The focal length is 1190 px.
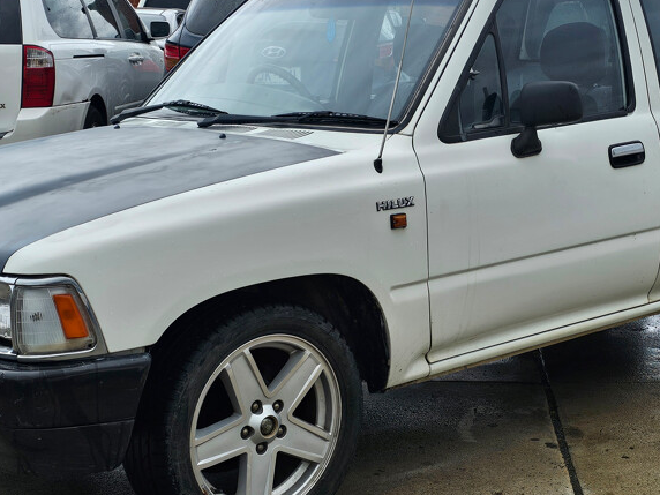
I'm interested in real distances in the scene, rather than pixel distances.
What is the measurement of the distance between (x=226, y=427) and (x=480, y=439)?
1440 mm

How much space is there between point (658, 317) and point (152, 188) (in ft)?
12.5

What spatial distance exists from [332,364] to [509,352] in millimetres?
811

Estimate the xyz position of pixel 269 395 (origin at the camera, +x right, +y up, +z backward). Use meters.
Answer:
(-0.19, -0.46, -3.68)

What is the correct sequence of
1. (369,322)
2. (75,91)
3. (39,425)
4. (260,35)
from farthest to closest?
(75,91) → (260,35) → (369,322) → (39,425)

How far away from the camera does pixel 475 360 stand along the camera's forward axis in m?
4.21

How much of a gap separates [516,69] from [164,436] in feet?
6.02

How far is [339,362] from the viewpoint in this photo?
3.80m

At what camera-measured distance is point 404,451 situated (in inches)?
181

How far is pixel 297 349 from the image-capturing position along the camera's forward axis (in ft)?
12.2

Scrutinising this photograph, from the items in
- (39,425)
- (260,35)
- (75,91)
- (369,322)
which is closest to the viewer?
(39,425)

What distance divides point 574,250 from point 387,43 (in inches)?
40.1

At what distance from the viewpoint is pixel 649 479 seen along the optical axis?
4233 millimetres

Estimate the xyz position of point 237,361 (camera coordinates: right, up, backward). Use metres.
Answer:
(-0.28, -0.34, -3.57)

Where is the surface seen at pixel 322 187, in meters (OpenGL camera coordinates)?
(-0.02, 0.19, -3.71)

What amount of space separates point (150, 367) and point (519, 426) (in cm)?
197

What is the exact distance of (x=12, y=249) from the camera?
3.25 m

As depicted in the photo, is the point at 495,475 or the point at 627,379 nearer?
the point at 495,475

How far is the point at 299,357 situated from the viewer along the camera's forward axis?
373cm

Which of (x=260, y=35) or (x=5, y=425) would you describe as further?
(x=260, y=35)

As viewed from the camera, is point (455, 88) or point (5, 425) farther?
point (455, 88)

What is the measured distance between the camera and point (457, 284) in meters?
4.04

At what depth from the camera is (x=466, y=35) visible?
13.5 feet
